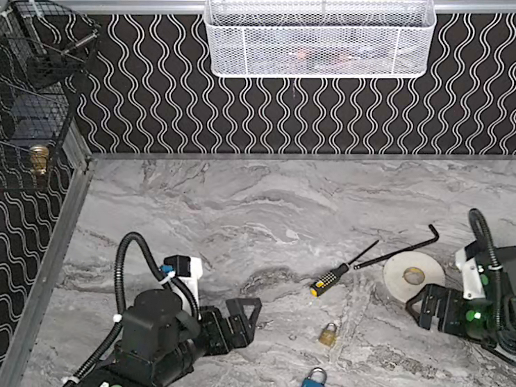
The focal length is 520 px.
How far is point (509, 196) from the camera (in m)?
1.157
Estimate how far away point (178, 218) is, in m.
1.116
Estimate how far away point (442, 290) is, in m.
0.760
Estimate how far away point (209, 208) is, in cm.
113.2
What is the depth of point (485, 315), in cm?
70.0
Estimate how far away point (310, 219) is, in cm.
111.3
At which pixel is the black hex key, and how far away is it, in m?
(431, 228), 1.097 m
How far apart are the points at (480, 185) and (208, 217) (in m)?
0.610
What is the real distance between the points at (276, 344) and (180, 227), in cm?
33.7
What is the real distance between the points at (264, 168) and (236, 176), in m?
0.067
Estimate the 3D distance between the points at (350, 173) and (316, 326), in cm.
39.9
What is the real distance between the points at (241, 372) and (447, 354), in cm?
36.7
